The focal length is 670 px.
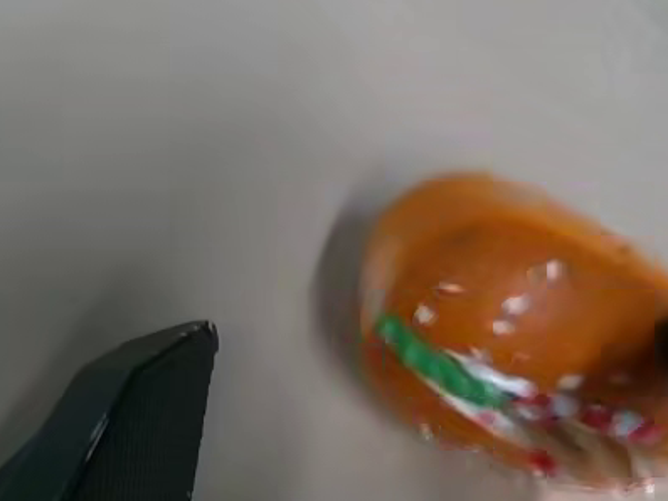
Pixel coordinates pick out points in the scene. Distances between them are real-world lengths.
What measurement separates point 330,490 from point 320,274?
39mm

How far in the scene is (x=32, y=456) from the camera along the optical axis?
0.214ft

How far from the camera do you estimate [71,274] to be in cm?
10.1

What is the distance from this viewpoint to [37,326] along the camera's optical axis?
0.094 meters

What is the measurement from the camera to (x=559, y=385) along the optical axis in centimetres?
10.0

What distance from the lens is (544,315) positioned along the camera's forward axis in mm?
103

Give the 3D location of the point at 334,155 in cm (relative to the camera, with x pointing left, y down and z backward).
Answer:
(0.0, -2.0, -14.1)

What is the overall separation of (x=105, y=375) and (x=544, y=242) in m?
0.068

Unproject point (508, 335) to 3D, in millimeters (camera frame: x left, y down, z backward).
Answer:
(-28, 13, -102)

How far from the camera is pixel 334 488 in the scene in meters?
0.100

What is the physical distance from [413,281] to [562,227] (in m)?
0.027

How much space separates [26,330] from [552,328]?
7.7 cm

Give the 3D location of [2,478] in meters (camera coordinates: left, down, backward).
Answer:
(0.031, 0.021, -0.063)

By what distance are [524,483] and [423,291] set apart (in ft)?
0.137

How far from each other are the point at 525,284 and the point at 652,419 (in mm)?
28

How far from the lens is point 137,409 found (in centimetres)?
7.3

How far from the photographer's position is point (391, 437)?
0.109m

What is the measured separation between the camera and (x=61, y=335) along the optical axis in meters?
0.095
